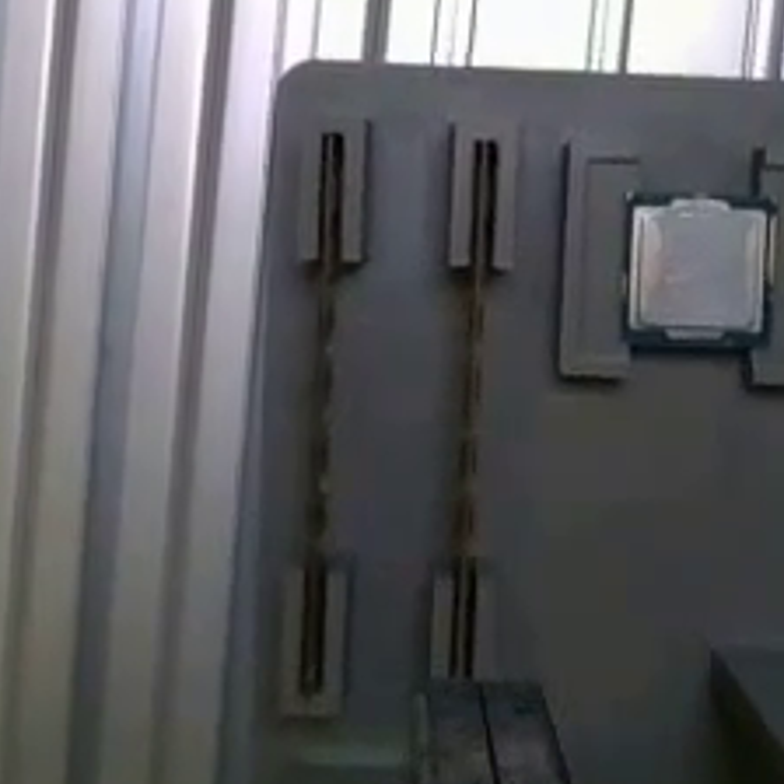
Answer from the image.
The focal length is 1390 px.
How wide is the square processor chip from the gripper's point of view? 1.3 inches.
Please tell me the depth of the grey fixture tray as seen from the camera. 13.7 inches.
